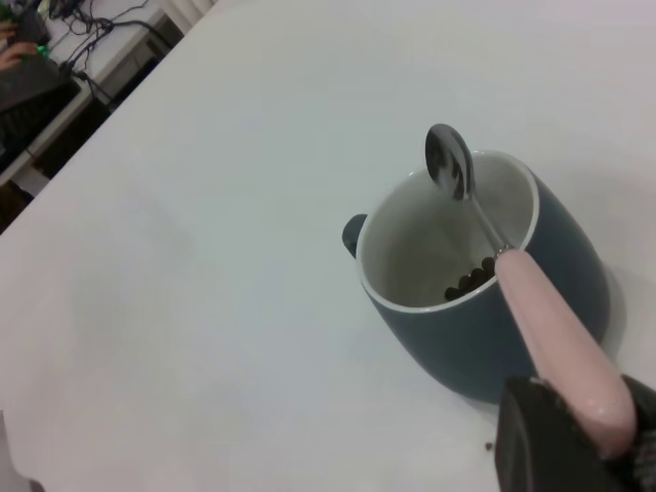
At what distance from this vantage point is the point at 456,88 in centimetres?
42.5

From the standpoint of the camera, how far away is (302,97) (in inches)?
21.19

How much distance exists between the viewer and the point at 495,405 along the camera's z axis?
287 mm

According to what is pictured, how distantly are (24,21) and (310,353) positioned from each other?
70.00 inches

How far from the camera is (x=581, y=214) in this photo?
1.034 ft

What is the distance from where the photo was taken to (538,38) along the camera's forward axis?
15.94 inches

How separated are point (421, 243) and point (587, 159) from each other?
116mm

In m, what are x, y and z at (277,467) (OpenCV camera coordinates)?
(-0.025, 0.119, 0.344)

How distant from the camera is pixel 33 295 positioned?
2.112 ft

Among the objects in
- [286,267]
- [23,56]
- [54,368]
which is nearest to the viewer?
[286,267]

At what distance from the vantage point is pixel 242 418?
1.242 ft

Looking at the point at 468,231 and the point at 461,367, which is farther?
the point at 468,231

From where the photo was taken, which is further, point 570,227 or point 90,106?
point 90,106

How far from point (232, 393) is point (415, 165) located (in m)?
0.188

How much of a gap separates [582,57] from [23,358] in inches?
20.74

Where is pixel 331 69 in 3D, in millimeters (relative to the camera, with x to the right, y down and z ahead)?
(8, -157, 536)

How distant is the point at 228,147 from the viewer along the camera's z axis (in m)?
0.570
